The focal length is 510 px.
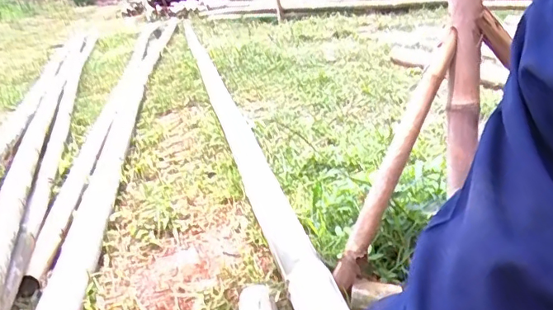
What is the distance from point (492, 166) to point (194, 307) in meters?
0.825

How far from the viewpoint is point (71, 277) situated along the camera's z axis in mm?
1307

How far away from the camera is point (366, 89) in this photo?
190.1 centimetres

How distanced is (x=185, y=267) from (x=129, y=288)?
0.380 feet

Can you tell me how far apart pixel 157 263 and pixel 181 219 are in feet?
0.538

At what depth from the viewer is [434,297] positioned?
0.851 feet

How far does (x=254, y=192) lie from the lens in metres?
1.253

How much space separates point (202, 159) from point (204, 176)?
13.1 centimetres

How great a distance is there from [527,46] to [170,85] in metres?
2.202

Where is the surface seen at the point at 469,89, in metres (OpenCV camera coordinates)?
(0.326, -0.111, 0.868)

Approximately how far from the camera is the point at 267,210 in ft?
3.747

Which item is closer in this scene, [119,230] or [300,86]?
[119,230]

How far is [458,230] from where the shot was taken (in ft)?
0.872

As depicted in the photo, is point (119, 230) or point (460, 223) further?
point (119, 230)

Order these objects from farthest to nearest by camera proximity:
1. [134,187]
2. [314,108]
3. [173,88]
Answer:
[173,88] → [314,108] → [134,187]

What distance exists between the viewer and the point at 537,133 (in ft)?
0.802

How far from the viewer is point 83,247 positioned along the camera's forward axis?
1.314 m

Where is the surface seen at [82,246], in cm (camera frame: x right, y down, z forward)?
(-49.6, 23.6, 131.4)

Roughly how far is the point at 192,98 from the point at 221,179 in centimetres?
78.2

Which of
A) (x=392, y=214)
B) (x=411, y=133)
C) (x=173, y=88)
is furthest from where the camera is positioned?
(x=173, y=88)

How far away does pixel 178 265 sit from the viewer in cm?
107.2

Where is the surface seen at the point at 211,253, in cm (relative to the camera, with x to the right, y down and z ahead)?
(-13.9, 21.2, 110.0)
